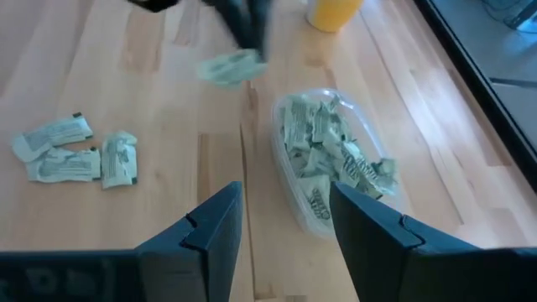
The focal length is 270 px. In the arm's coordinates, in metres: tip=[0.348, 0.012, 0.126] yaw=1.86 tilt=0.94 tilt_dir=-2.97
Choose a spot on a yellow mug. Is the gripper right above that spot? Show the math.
Yellow mug: at (331, 13)
Where the gripper would land: (254, 262)
Gap right in the image ~ 0.094 m
Gap up in the image ~ 0.318 m
Image right, in the arm's axes = (cos(yaw), sin(yaw)) = (cos(1.86), sin(1.86)) = (-0.285, 0.958)
Image up, in the arm's axes = (-sin(yaw), cos(yaw)) = (-0.958, -0.285)
Move = gap right * image right + gap up * image up = 0.094 * (-0.285, 0.958) + 0.318 * (-0.958, -0.285) = (-0.331, -0.001) m
Target = tip + move = (0.348, 0.012) + (-0.331, -0.001) = (0.017, 0.011) m
Length of the move = sqrt((-0.331)**2 + (-0.001)**2) = 0.331 m
Lined up (within 0.02 m)? 0.331 >= 0.02, so no
